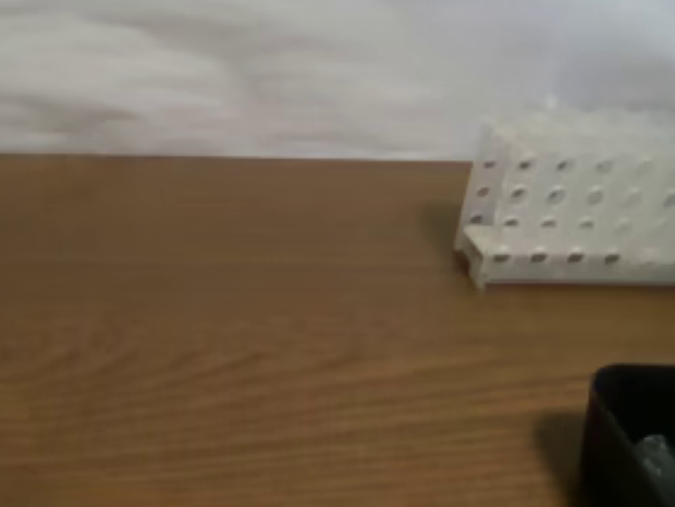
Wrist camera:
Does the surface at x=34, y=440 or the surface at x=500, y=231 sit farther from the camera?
the surface at x=500, y=231

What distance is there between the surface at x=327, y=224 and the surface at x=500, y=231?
11.7 cm

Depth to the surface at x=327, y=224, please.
54.7 cm

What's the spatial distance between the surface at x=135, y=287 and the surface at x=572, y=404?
24.0 cm

